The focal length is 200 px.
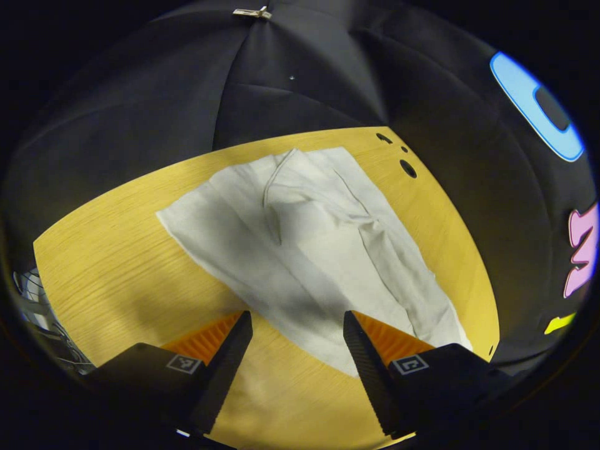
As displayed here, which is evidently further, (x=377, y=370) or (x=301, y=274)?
(x=301, y=274)

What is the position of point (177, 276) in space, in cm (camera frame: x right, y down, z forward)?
(-9.5, 4.5, 13.0)

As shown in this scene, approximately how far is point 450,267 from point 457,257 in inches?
2.37

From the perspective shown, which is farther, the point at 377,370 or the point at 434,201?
the point at 434,201

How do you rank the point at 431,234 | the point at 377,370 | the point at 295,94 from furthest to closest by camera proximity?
the point at 295,94 → the point at 431,234 → the point at 377,370

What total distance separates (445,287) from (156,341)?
407mm

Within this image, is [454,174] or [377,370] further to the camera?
[454,174]

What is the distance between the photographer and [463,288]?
11.85 inches

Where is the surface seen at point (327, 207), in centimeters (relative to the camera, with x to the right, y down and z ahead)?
(2.8, -2.0, 19.8)

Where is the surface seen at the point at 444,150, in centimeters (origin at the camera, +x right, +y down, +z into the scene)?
(38.2, -22.4, 39.2)

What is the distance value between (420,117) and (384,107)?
0.120 m

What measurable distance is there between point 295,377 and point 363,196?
0.809 ft

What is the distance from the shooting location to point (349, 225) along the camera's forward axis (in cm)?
20.0

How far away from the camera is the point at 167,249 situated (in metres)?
0.136

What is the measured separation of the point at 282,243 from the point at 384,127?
0.532m

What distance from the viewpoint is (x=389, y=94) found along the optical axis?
1.326 ft

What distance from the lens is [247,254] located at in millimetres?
152

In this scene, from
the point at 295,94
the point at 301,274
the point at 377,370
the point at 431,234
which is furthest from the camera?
the point at 295,94

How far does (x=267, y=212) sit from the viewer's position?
0.173m

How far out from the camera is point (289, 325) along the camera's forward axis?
0.141 metres

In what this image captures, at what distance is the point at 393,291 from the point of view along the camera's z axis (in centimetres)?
18.6

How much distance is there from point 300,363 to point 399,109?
25.27 inches

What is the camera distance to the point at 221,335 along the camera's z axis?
9.7 cm
